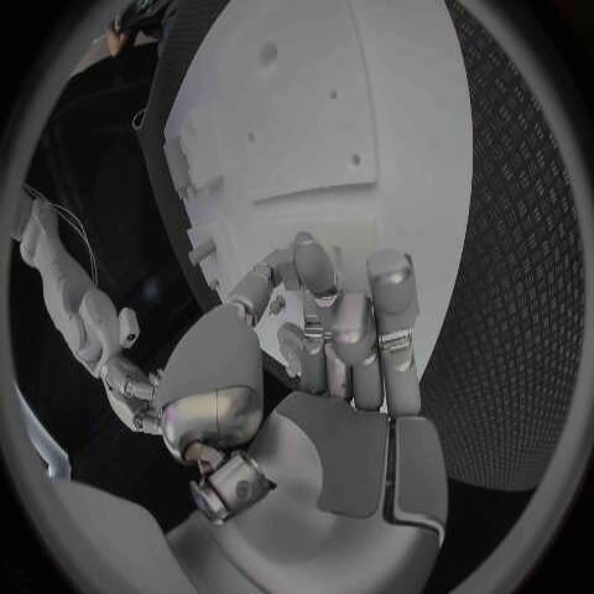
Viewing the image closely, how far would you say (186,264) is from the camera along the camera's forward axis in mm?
482

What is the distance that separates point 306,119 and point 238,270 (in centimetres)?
17.3

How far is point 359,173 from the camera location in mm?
77

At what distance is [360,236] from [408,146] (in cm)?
5.1

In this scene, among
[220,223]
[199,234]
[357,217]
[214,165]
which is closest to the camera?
[357,217]

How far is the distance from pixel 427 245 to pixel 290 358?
0.590ft

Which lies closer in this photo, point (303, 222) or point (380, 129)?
point (380, 129)

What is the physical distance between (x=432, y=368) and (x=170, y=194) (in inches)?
21.24

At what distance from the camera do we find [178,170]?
0.162 meters

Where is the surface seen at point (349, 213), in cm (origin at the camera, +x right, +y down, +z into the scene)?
(3.2, -4.3, 9.9)

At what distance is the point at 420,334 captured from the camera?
0.105 m

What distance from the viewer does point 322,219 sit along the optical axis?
0.106 metres

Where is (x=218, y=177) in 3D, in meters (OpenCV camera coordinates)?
(-0.087, -0.103, 0.149)

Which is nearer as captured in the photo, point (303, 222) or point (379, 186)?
point (379, 186)

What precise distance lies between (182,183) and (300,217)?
0.182 m

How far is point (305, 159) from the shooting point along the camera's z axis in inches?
3.55

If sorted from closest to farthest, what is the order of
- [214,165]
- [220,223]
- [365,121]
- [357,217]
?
[365,121]
[357,217]
[214,165]
[220,223]

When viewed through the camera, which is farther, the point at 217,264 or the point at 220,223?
the point at 217,264

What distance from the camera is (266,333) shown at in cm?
27.6

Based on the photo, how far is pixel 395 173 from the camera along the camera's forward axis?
7.2 cm

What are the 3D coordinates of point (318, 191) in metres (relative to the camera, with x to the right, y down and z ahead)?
(0.013, -0.057, 0.104)

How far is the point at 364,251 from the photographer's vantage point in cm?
9.8

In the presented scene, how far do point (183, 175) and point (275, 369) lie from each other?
35.8 cm
